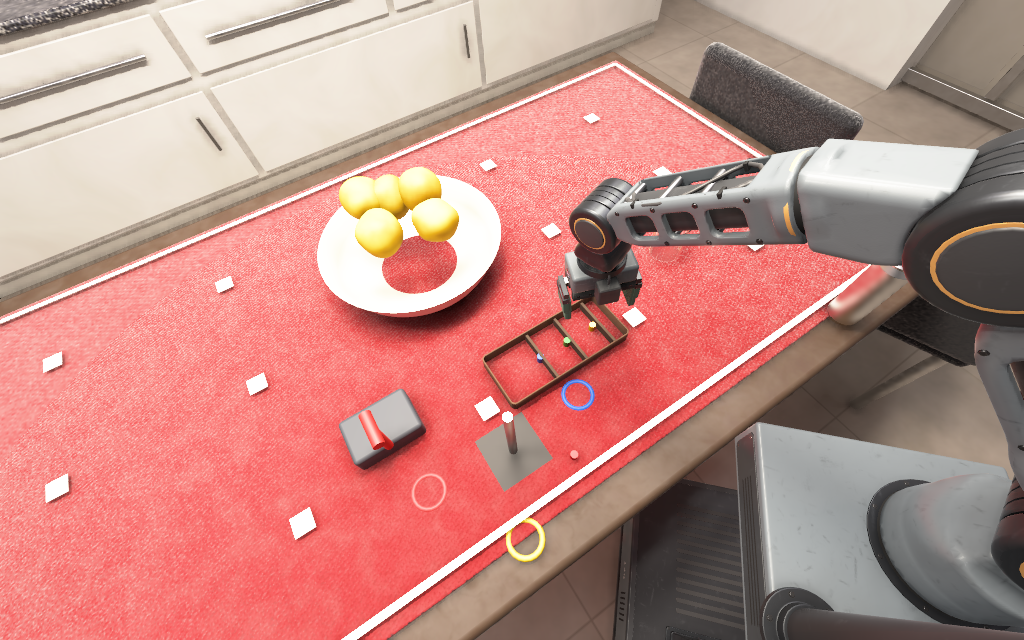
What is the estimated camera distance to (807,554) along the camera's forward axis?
19.49 inches

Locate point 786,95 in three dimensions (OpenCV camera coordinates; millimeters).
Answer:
(701, -573, 1064)

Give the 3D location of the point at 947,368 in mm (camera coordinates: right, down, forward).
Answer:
(1639, 183, 1569)

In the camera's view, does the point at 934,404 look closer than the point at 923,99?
Yes

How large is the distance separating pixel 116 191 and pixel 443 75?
1668 mm

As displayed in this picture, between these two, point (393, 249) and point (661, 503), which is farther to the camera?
point (661, 503)

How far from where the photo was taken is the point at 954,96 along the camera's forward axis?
7.685 feet

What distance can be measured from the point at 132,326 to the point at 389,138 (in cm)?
187.7

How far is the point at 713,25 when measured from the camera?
9.823ft

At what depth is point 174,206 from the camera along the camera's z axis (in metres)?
2.057

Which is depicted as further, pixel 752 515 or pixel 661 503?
pixel 661 503

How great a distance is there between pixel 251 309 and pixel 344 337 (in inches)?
9.59

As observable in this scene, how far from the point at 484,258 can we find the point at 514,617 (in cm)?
105.9

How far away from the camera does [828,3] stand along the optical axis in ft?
8.276

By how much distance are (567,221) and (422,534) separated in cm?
75.0

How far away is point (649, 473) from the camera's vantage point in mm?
725

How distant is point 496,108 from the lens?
131.7cm

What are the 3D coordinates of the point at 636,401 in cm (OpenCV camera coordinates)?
(23.5, 15.4, 78.6)

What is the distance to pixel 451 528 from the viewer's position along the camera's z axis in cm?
68.8

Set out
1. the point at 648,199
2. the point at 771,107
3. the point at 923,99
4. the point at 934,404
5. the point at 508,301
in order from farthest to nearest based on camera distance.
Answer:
the point at 923,99 > the point at 934,404 > the point at 771,107 > the point at 508,301 > the point at 648,199

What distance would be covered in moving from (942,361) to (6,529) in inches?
84.75

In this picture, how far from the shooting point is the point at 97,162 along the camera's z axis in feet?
5.823

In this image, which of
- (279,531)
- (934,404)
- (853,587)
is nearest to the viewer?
(853,587)
